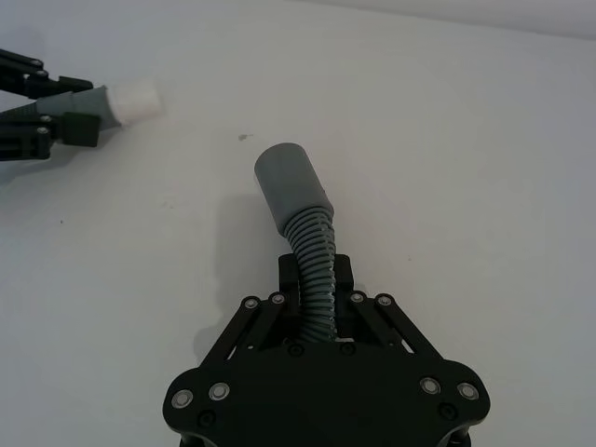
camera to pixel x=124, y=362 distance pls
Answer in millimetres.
161
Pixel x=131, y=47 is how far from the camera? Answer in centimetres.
28.0
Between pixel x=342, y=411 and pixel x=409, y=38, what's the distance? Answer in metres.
0.291
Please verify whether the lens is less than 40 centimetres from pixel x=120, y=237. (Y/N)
Y
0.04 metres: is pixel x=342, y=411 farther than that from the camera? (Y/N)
Y
